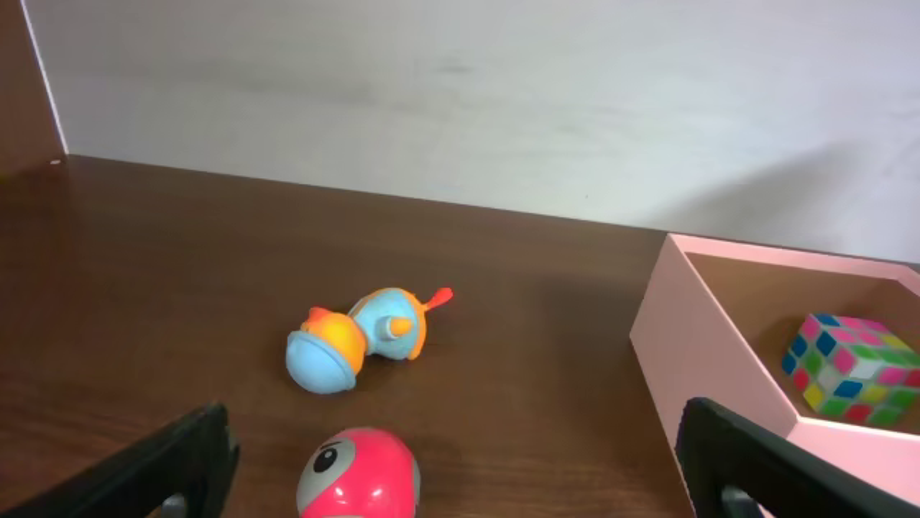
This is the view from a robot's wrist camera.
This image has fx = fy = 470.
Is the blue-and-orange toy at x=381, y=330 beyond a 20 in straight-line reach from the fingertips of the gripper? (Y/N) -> N
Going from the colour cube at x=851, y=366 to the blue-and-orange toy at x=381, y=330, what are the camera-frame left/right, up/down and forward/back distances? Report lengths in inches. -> 12.9 in left; 1.0 in up; 0.3 in forward
